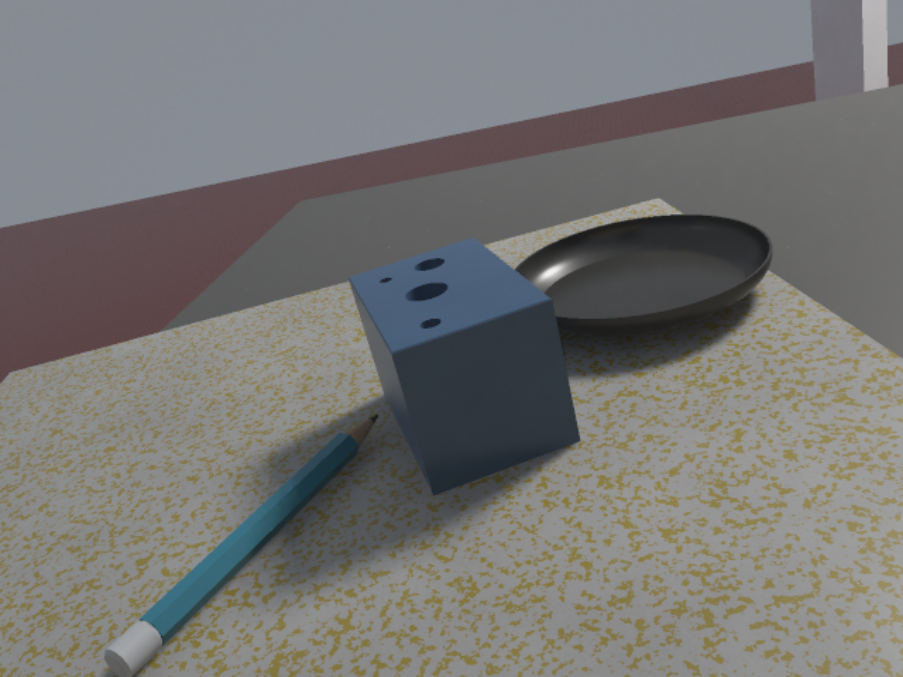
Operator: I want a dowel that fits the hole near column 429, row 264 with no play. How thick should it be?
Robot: ~12mm
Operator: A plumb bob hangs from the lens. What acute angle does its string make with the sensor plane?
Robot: ~24 degrees
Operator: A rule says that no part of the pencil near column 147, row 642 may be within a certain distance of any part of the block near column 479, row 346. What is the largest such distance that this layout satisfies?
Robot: ~6mm
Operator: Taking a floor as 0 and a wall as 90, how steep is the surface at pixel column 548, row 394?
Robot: ~90 degrees
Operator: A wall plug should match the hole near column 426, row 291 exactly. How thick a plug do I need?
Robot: ~15mm
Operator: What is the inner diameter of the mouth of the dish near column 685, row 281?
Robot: ~110mm
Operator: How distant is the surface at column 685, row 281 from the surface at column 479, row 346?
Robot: ~145mm
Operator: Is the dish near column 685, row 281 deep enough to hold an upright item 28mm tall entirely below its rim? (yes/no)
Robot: no
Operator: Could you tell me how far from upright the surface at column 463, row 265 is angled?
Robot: ~90 degrees
